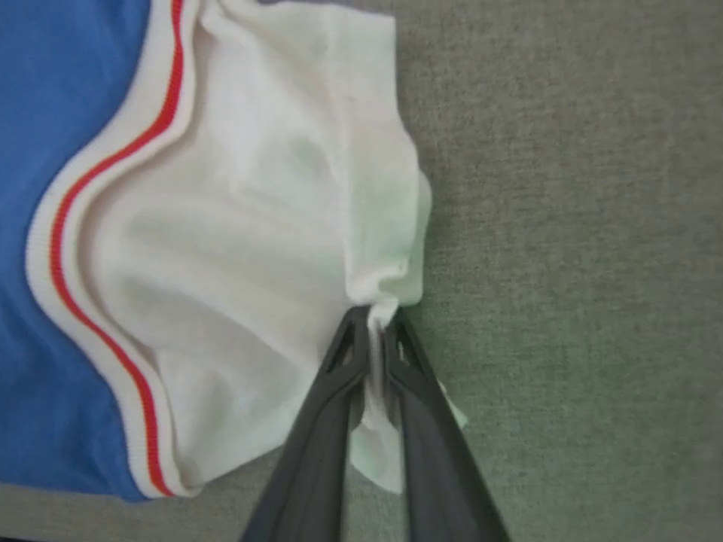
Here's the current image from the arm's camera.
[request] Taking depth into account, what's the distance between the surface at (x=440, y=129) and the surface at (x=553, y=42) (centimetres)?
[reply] ~3.7 cm
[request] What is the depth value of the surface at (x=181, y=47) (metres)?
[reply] Depth: 0.099 m.
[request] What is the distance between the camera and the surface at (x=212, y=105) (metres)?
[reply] I'd say 0.101 m.
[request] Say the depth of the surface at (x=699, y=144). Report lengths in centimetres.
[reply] Looks like 8.8 cm.
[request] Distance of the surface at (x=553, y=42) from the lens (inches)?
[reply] 3.7 in, roughly.
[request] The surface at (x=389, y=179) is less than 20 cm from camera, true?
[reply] Yes
